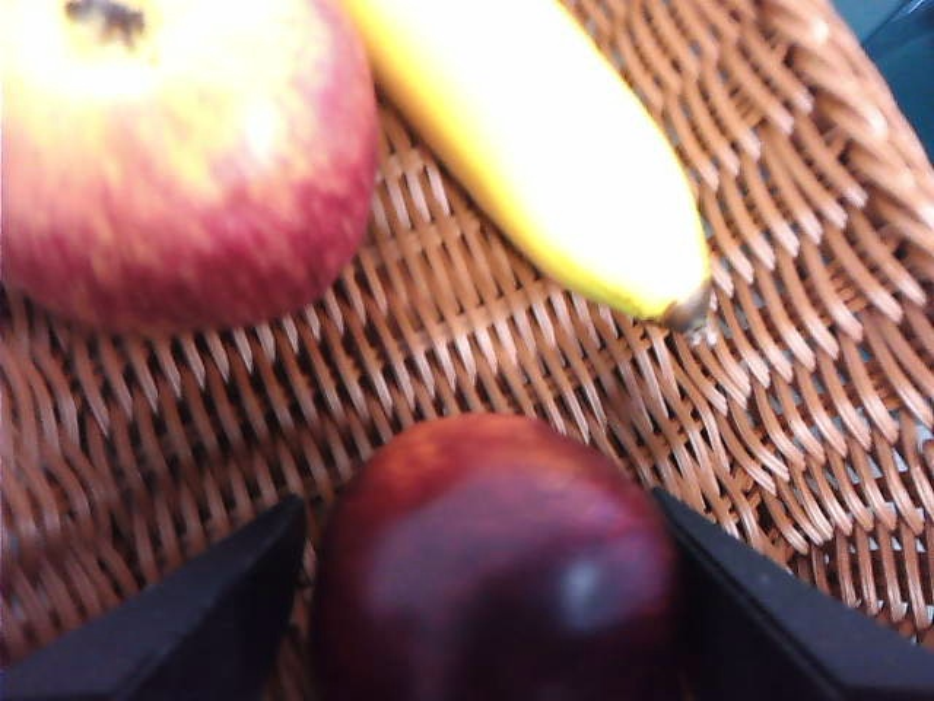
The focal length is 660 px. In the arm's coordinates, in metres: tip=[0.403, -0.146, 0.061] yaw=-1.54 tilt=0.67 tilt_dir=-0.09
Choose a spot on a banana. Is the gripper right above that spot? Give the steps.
Banana: pixel (555, 145)
Going straight down, the gripper lands at: (483, 510)
Error right in the image ≈ 0.012 m
Error up in the image ≈ 0.066 m
Image right, in the arm's axes = (cos(yaw), sin(yaw)) = (cos(-1.54), sin(-1.54)) = (0.031, -1.000)
Image up, in the arm's axes = (-sin(yaw), cos(yaw)) = (1.000, 0.031)
Move = error right · image right + error up · image up = 0.012 · (0.031, -1.000) + 0.066 · (1.000, 0.031) = (0.066, -0.010) m
New position = tip + move = (0.403, -0.146) + (0.066, -0.010) = (0.469, -0.156) m
Length of the move = √(0.066² + (-0.010)²) = 0.067 m
Lined up (within 0.02 m)? 0.067 ≥ 0.02, so no
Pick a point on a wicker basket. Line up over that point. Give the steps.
Wicker basket: pixel (817, 292)
Going straight down, the gripper lands at: (483, 510)
Error right in the image ≈ 0.065 m
Error up in the image ≈ 0.041 m
Image right, in the arm's axes = (cos(yaw), sin(yaw)) = (cos(-1.54), sin(-1.54)) = (0.031, -1.000)
Image up, in the arm's axes = (-sin(yaw), cos(yaw)) = (1.000, 0.031)
Move = error right · image right + error up · image up = 0.065 · (0.031, -1.000) + 0.041 · (1.000, 0.031) = (0.043, -0.064) m
New position = tip + move = (0.403, -0.146) + (0.043, -0.064) = (0.446, -0.210) m
Length of the move = √(0.043² + (-0.064)²) = 0.077 m
Lined up already (within 0.02 m)? 0.077 ≥ 0.02, so no
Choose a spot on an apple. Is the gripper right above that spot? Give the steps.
Apple: pixel (175, 159)
Going straight down, the gripper lands at: (483, 510)
Error right in the image ≈ -0.045 m
Error up in the image ≈ 0.043 m
Image right, in the arm's axes = (cos(yaw), sin(yaw)) = (cos(-1.54), sin(-1.54)) = (0.031, -1.000)
Image up, in the arm's axes = (-sin(yaw), cos(yaw)) = (1.000, 0.031)
Move = error right · image right + error up · image up = -0.045 · (0.031, -1.000) + 0.043 · (1.000, 0.031) = (0.042, 0.046) m
New position = tip + move = (0.403, -0.146) + (0.042, 0.046) = (0.445, -0.100) m
Length of the move = √(0.042² + 0.046²) = 0.062 m
Lined up (within 0.02 m)? 0.062 ≥ 0.02, so no
